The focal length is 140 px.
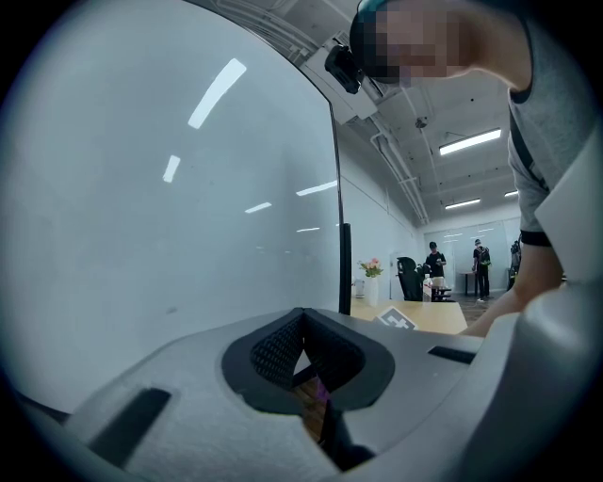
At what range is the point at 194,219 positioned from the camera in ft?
0.438

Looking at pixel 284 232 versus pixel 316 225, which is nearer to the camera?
pixel 284 232

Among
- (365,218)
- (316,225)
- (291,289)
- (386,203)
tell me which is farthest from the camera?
(386,203)

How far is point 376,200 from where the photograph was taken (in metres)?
2.159

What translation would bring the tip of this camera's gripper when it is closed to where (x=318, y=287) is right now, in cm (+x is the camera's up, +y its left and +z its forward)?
(-4.0, -3.6, 15.6)

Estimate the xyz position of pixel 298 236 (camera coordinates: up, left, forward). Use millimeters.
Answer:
(4, -4, 242)

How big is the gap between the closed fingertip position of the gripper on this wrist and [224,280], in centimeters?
9.8

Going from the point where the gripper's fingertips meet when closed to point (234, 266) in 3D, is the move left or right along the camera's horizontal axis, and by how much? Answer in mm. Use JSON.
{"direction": "left", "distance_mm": 81}

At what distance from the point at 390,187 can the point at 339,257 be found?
3353 mm

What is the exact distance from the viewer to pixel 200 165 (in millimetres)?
139

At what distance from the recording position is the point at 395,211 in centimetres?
272.1

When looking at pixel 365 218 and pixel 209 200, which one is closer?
pixel 209 200

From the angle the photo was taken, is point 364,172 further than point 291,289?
Yes

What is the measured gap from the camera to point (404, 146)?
230.6 cm

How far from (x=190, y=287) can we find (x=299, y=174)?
249mm

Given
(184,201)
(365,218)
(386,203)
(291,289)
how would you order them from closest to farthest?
1. (184,201)
2. (291,289)
3. (365,218)
4. (386,203)

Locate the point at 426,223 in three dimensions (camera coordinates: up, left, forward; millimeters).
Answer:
(511, -4232, 3724)

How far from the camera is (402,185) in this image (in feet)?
8.196

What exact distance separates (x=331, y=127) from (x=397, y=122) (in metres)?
2.815

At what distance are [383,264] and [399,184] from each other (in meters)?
1.718

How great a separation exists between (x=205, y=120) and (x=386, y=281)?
8.793 feet

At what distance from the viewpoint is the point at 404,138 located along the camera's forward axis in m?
2.134

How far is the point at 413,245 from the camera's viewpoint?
3.501 m

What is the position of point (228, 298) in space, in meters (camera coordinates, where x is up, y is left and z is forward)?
(-0.069, 0.077, 0.150)

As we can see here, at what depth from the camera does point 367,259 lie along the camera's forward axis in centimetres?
177.6

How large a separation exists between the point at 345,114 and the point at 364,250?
1.713m

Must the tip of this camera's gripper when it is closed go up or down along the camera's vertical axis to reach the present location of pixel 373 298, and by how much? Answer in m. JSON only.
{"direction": "down", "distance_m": 0.372}
